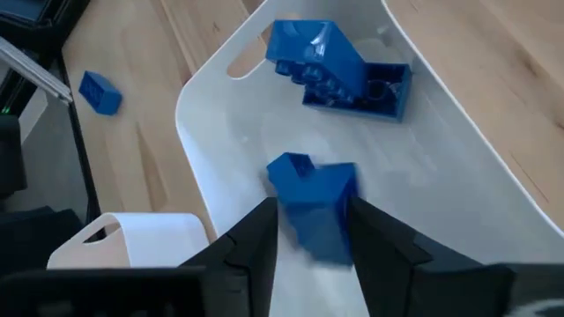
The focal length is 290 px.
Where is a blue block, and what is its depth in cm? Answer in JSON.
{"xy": [102, 96], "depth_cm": 34.9}
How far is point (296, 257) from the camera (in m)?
0.207
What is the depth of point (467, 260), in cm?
6.1
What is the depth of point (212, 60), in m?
0.171
